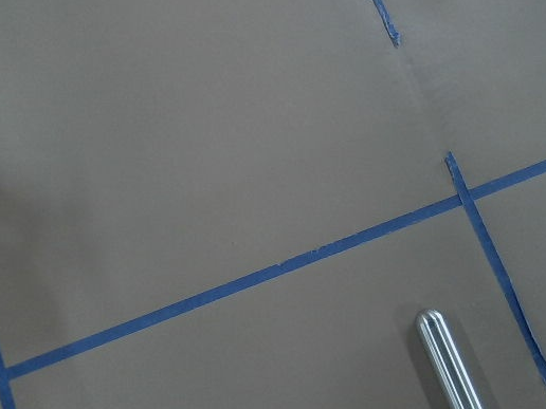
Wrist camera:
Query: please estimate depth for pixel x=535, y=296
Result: 393 mm
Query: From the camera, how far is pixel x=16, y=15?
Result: 446 mm
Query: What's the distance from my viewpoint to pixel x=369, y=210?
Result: 408 mm
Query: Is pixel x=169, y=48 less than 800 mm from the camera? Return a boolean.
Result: True
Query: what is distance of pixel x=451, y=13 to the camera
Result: 436 mm
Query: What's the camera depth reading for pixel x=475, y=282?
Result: 396 mm
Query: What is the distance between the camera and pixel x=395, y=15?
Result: 437 mm
